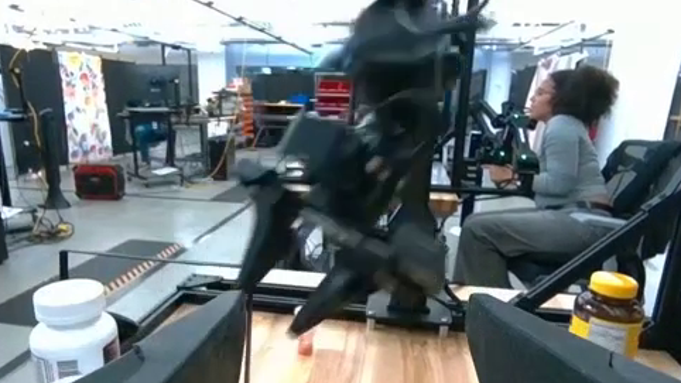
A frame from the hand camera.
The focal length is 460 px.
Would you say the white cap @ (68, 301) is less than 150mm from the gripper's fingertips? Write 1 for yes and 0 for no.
0
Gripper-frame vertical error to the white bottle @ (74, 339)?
down by 141mm
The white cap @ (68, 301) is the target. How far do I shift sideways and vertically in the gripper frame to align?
left by 210mm, then down by 114mm
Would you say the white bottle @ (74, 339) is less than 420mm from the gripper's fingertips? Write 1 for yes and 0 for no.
1
